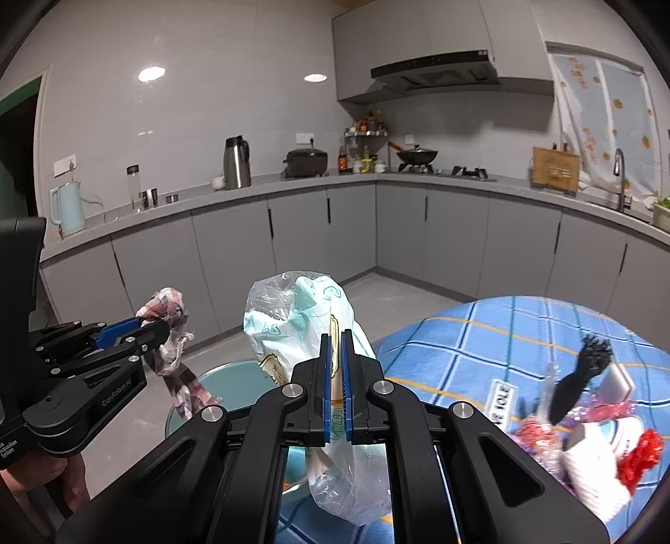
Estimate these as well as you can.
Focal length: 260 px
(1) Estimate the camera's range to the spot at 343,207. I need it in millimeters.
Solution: ~1604 mm
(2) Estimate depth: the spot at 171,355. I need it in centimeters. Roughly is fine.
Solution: ~17 cm
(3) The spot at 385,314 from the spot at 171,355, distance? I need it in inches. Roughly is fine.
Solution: ~57 in
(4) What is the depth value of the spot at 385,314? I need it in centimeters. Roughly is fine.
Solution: ~153 cm
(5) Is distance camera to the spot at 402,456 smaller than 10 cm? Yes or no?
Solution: Yes
